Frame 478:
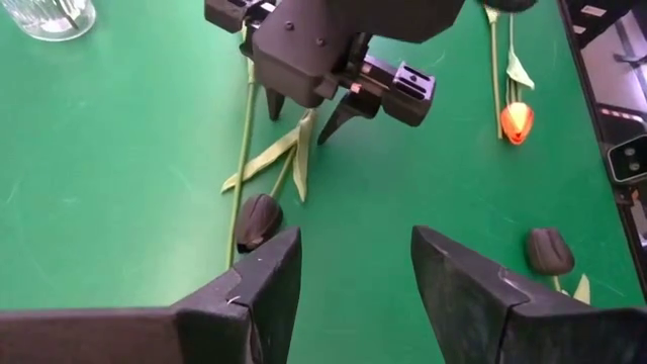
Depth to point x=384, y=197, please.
30.8 cm
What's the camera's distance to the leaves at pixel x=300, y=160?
30.1 cm
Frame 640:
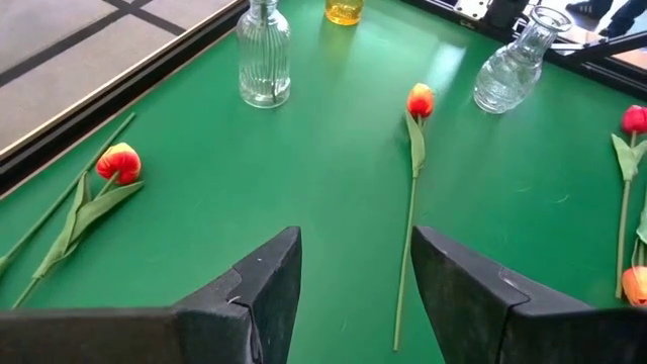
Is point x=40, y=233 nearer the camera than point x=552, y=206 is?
yes
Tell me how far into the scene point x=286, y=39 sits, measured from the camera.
36.7 cm
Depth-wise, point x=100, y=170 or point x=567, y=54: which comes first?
point x=100, y=170
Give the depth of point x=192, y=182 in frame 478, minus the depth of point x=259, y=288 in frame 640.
21.3 cm
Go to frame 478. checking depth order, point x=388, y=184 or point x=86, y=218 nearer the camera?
point x=86, y=218
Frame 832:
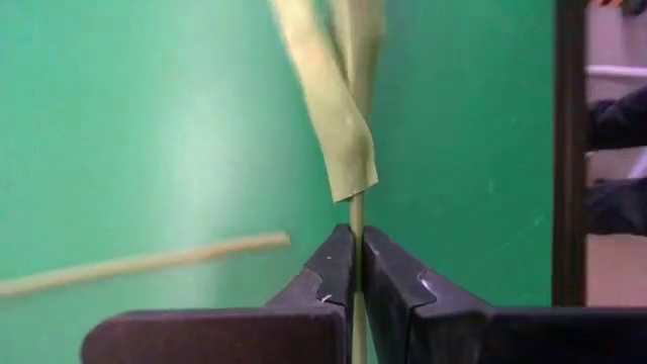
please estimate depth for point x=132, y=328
3.5 cm
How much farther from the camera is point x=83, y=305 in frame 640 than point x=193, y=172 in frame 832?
11.1 cm
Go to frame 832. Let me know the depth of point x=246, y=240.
15.6 cm
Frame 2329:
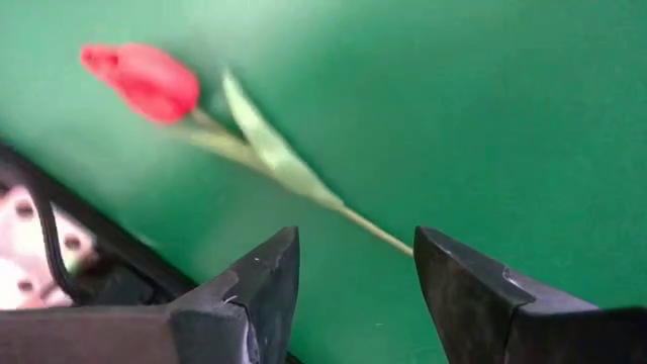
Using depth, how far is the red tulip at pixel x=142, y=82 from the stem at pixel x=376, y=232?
16.6 cm
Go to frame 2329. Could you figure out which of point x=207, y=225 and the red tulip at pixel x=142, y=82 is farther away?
point x=207, y=225
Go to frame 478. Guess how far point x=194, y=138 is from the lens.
29.3 cm
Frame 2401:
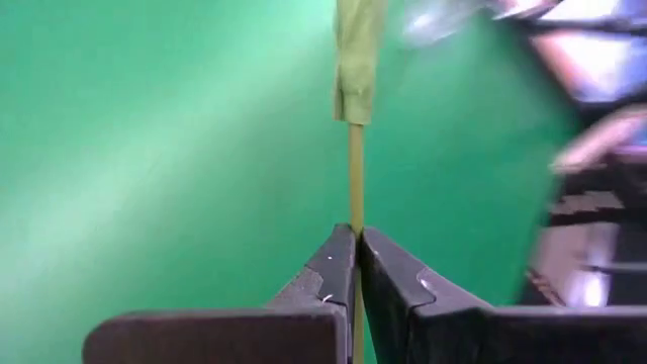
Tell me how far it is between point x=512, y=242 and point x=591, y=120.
31.3 cm
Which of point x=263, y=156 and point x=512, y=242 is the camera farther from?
point x=512, y=242
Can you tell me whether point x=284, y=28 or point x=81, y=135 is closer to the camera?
point x=81, y=135
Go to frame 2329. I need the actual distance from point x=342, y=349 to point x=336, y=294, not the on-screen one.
6.6 cm
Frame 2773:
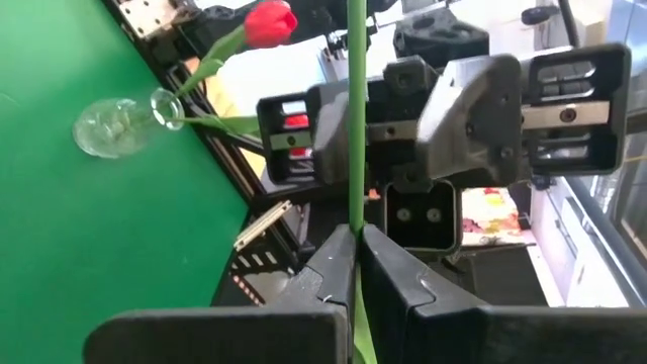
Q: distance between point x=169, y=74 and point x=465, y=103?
57.2 cm
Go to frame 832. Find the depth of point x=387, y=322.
7.3 cm
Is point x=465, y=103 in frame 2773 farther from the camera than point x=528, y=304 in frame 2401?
no
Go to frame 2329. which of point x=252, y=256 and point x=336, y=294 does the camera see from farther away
point x=336, y=294
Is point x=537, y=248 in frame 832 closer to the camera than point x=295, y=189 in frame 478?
yes
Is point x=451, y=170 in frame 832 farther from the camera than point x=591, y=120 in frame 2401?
no
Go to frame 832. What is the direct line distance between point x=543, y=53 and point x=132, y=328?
21.4 cm
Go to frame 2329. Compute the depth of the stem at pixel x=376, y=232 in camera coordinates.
23.1 cm
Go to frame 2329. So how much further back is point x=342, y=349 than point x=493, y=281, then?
22.1 cm
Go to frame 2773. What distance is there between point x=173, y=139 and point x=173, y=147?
1.5 cm
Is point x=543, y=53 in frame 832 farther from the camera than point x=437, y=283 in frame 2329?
yes
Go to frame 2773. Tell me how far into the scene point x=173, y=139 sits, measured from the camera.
57.5 cm
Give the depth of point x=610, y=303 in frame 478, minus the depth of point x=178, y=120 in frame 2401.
5.6 cm
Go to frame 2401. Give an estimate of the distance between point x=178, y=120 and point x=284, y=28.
14.3 cm
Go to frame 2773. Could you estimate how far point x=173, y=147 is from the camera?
57.1 cm
